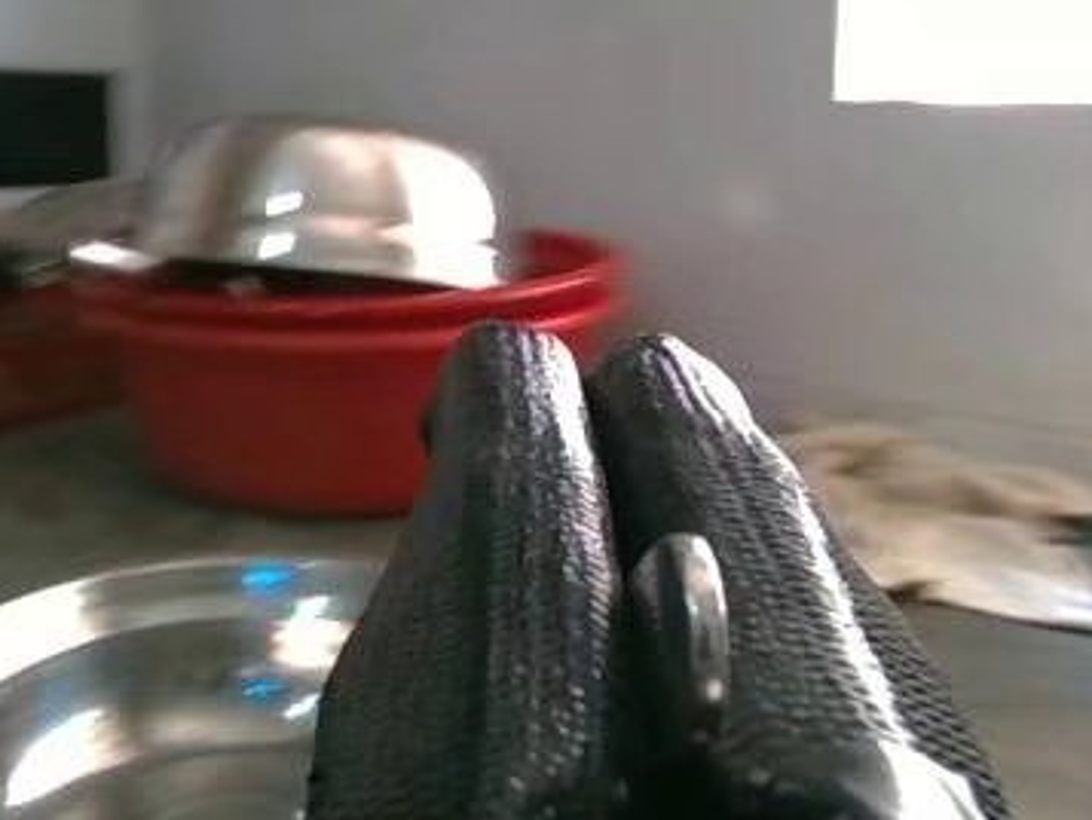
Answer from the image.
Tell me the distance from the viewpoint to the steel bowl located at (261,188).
approximately 59.1 cm
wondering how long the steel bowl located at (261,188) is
approximately 17.7 cm
